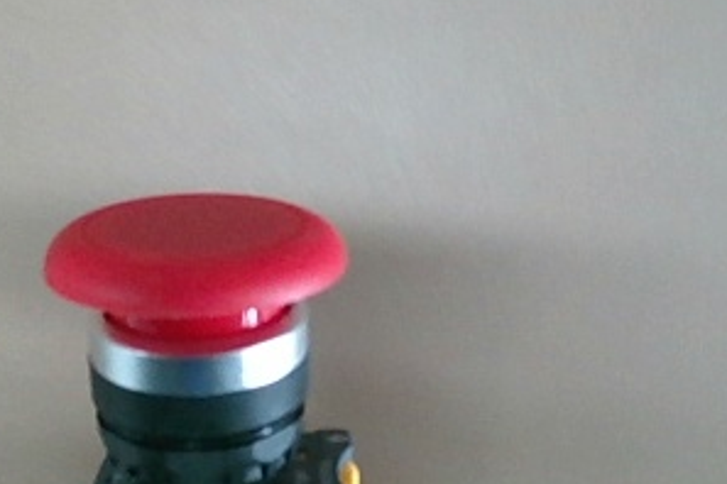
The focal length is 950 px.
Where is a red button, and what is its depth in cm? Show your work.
Pixel: (187, 270)
Endpoints: (45, 272), (343, 272)
Span in pixels = 343 - 45 = 298 px
True span: about 4.1 cm
Distance = focal length * true span / span in pixels = 950 * 4.1 / 298 = 13.1 cm
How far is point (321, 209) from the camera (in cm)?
29.6
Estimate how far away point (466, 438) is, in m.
0.30
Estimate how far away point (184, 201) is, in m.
0.15
